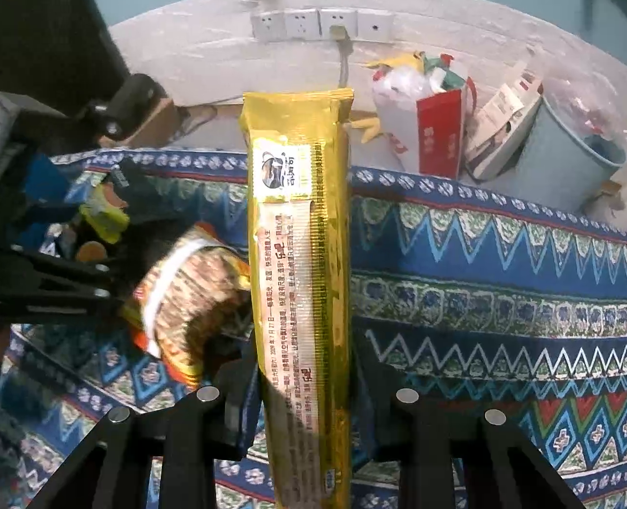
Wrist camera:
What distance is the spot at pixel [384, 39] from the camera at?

about 53.4cm

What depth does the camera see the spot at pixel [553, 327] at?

about 15.0cm

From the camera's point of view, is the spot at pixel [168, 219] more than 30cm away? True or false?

false

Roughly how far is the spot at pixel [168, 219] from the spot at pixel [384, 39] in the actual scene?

about 63.3cm

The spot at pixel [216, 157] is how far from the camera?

about 21.7cm

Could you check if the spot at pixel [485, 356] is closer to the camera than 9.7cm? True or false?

false

